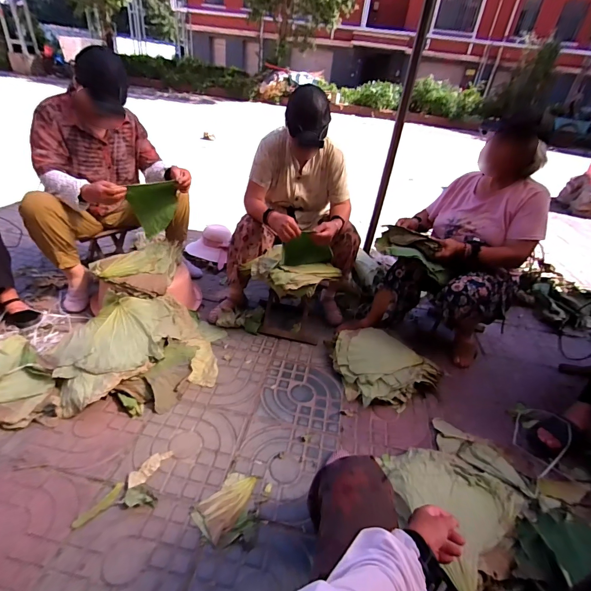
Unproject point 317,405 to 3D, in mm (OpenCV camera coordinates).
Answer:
(79, 394, 1241)

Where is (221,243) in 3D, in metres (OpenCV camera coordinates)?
(-0.412, -0.285, 1.942)

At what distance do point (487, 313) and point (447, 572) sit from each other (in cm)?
91.9

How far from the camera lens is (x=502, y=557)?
829 mm

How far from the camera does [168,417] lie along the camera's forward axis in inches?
43.10

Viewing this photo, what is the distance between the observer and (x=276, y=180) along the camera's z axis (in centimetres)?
151.7

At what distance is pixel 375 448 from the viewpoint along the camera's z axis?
43.24 inches

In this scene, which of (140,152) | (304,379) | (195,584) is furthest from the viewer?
(140,152)

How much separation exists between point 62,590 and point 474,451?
115.5cm

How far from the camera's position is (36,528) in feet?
2.635

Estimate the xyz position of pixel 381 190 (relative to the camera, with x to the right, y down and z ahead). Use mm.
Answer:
(459, -561, 1891)

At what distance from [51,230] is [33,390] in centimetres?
62.2

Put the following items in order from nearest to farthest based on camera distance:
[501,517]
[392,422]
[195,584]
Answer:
[195,584], [501,517], [392,422]

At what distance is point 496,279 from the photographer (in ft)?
4.361

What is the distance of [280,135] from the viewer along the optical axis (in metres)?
1.417

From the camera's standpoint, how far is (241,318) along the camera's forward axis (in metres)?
1.547

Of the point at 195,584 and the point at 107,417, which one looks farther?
the point at 107,417

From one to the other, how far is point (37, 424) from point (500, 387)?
1.623 meters

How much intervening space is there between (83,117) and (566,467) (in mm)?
2170

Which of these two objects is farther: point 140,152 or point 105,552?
point 140,152

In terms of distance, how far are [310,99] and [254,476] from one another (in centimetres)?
125.9

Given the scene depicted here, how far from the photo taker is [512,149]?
51.09 inches

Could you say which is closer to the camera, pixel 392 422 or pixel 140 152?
pixel 392 422
